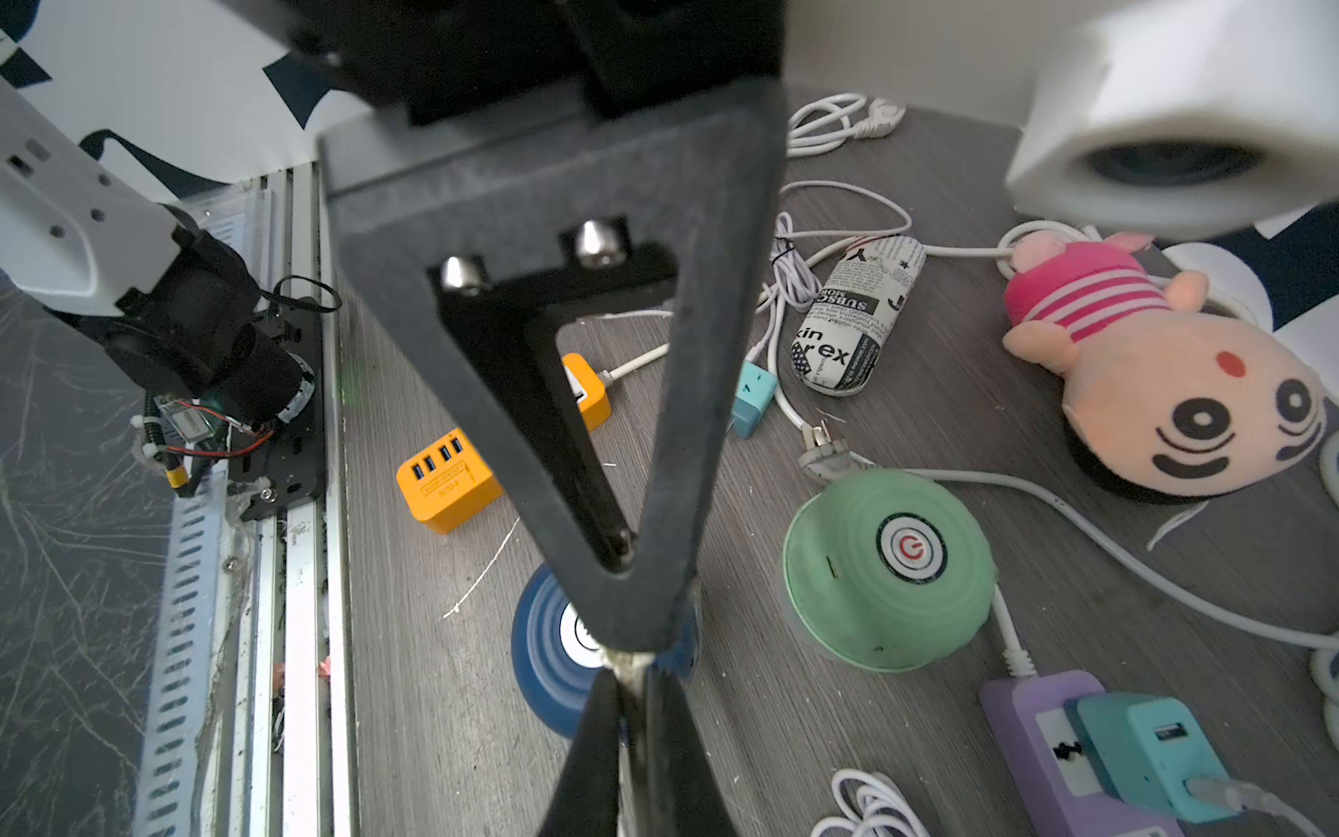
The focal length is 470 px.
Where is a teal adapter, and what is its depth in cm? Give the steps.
Location: (755, 390)
Edges: (738, 436), (762, 368)
Apparent size = sqrt((762 - 738)^2 + (436 - 368)^2) = 72 px
True size: about 5.0 cm
Distance = focal length * true size / apparent size = 470 * 5.0 / 72 = 32.6 cm
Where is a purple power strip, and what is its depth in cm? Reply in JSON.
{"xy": [1071, 809], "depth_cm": 22.5}
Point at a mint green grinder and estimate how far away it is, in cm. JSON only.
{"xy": [886, 550], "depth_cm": 20.5}
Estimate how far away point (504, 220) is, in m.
0.063
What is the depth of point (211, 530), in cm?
36.1
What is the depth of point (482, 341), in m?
0.077
